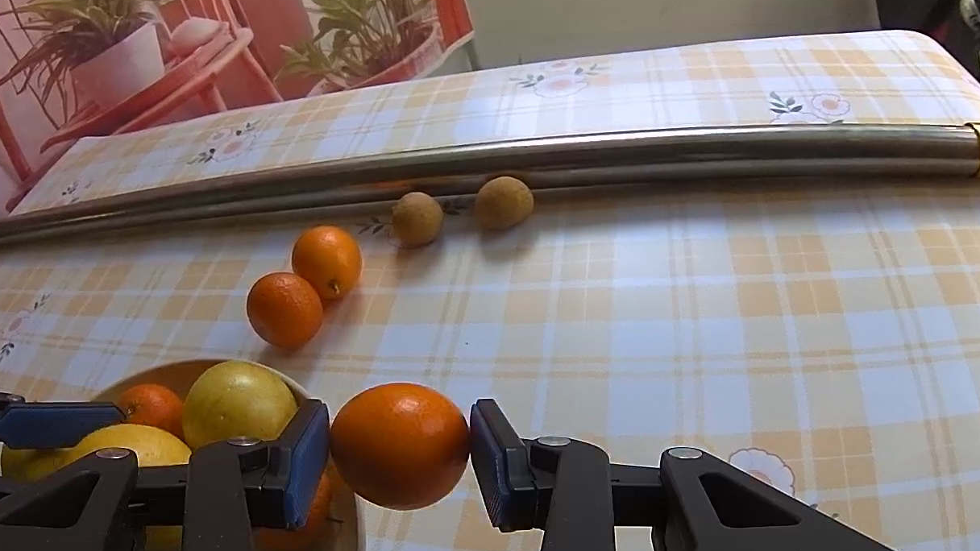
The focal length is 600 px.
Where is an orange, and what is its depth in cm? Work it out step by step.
Position in the image: (401, 443)
Edge pixels: (400, 383), (400, 510)
Apparent size = 510 - 383 = 127 px
True size: about 2.9 cm
Depth = focal length * true size / apparent size = 600 * 2.9 / 127 = 13.7 cm
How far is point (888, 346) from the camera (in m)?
0.184
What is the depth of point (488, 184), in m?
0.301
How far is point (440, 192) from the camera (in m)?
0.331
